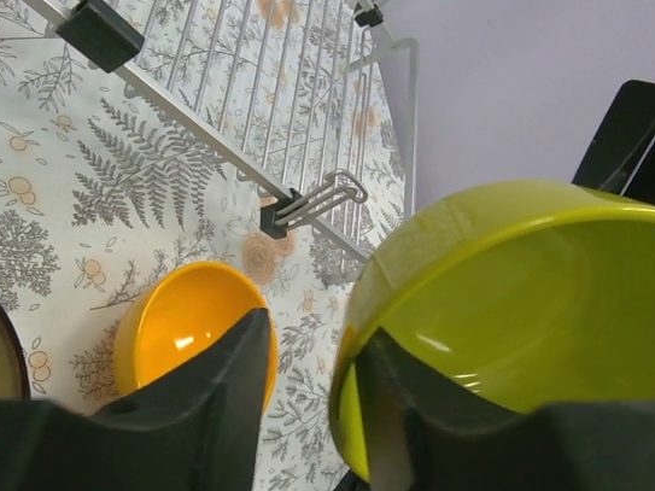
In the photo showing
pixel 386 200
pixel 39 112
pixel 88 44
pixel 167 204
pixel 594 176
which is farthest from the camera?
pixel 386 200

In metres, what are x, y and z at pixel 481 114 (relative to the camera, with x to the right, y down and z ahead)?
(0.218, -0.185, 0.679)

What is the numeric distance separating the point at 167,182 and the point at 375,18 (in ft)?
1.105

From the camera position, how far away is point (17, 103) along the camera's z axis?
26.2 centimetres

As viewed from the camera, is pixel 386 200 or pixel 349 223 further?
pixel 386 200

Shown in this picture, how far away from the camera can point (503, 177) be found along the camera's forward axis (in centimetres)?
68.5

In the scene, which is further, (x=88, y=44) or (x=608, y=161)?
(x=88, y=44)

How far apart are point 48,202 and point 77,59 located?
0.321ft

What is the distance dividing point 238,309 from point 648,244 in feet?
0.787

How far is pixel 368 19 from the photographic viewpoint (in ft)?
1.792

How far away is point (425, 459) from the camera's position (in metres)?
0.059

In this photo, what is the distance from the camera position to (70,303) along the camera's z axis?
10.48 inches

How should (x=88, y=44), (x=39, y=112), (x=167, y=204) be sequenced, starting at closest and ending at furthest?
(x=88, y=44) < (x=39, y=112) < (x=167, y=204)

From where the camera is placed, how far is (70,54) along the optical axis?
0.963 feet

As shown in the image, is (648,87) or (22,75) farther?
(22,75)

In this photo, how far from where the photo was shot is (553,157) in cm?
65.0

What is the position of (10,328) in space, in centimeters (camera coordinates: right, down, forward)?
(-11.6, 3.0, 16.7)

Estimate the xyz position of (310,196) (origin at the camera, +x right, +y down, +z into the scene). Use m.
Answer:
(-0.012, -0.035, 0.336)

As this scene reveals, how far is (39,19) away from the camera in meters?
0.281

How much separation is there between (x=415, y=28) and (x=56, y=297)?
24.48 inches

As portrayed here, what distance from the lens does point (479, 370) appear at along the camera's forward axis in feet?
0.573

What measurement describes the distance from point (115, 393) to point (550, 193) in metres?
0.267

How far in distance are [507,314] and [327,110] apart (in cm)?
39.7
